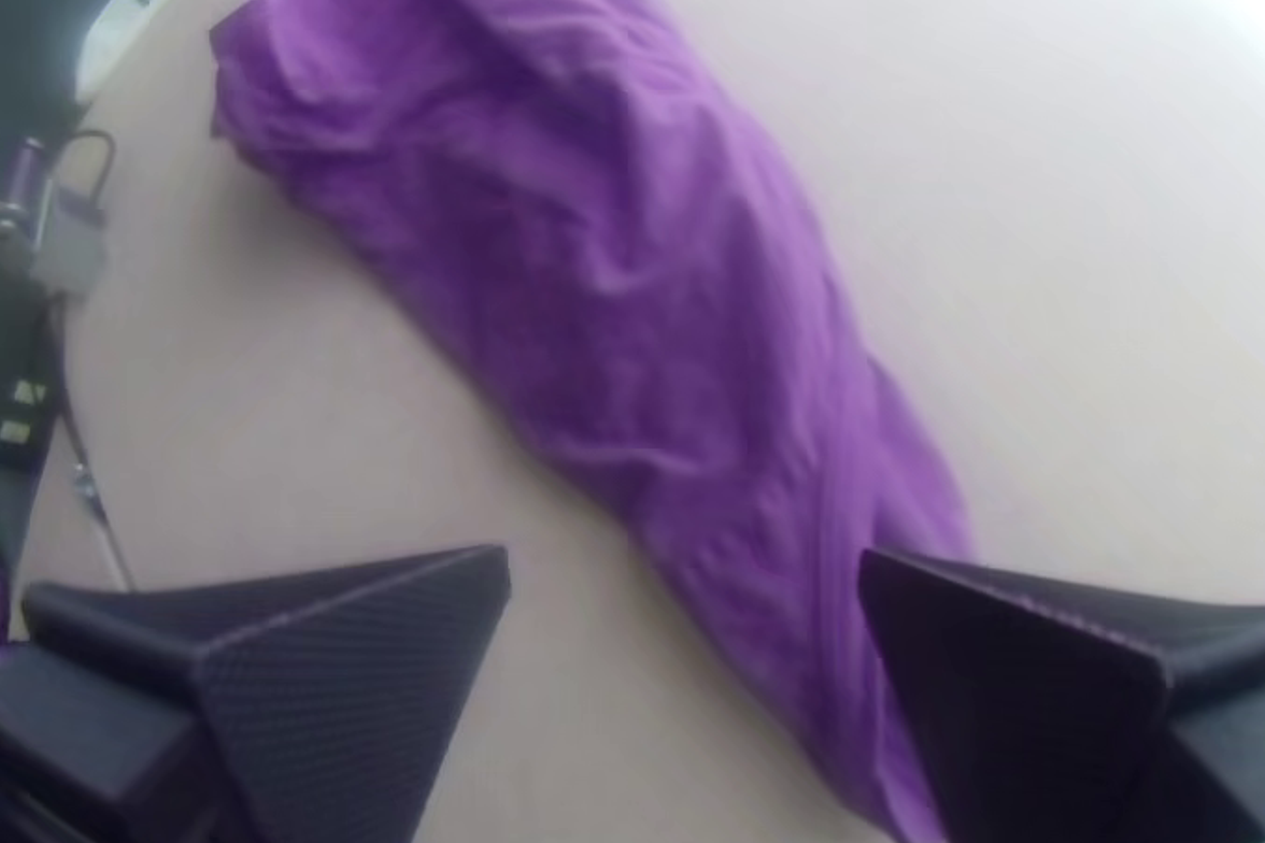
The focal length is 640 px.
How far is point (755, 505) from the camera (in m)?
0.176
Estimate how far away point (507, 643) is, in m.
0.221
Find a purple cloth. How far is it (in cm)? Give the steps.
Pixel: (484, 111)
Edges: (550, 463), (814, 217)
Span in pixels = sqrt((814 - 550)^2 + (463 - 217)^2) = 361 px
Real span: about 11.6 cm
Depth = focal length * real span / span in pixels = 640 * 11.6 / 361 = 20.6 cm
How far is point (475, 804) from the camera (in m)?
0.212
